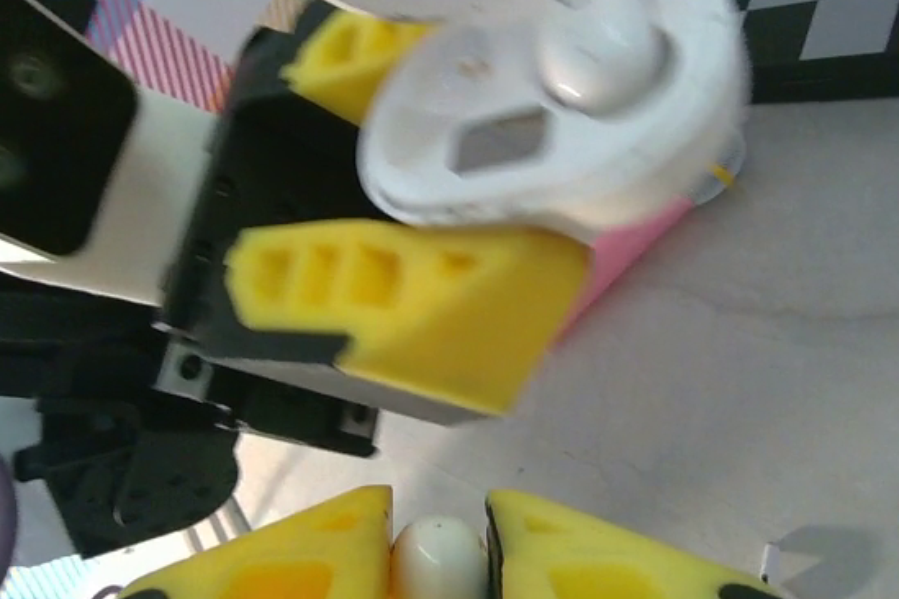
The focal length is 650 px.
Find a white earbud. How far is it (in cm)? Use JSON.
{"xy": [600, 46], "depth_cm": 7.8}
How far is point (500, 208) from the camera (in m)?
0.09
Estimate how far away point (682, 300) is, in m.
0.39
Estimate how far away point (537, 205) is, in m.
0.08
